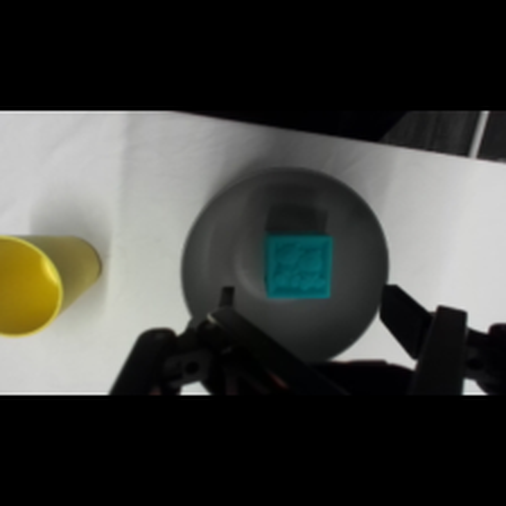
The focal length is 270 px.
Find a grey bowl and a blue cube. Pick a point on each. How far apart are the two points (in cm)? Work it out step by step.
Grey bowl: pixel (224, 245), depth ≈ 27.4 cm
Blue cube: pixel (299, 267), depth ≈ 22.8 cm
Gap across the image ≈ 7.0 cm
Depth gap = 27.4 - 22.8 = 4.6 cm
Straight-line distance = √(gap across the image² + depth gap²) = √(7.0² + 4.6²) = 8.4 cm
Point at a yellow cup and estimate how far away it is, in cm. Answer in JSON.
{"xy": [39, 276], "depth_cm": 26.9}
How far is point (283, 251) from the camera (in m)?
0.225
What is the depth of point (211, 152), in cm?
26.5
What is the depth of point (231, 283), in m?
0.285
